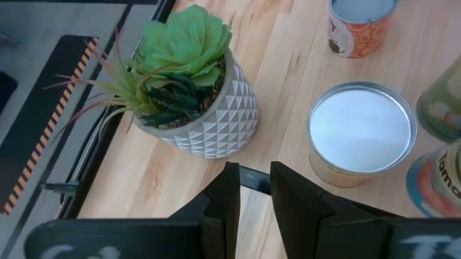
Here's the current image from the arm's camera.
Quick check: fingertips to the white-topped can, along the approach axis, how far? [meters] Round it. 0.05
What forward advance puts the fingertips level with the white patterned pot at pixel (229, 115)? [meters] Round it. 0.14
The white-topped can, left of the hand or right of it? right
Relative to where the hand is now, is the white patterned pot left or right? left
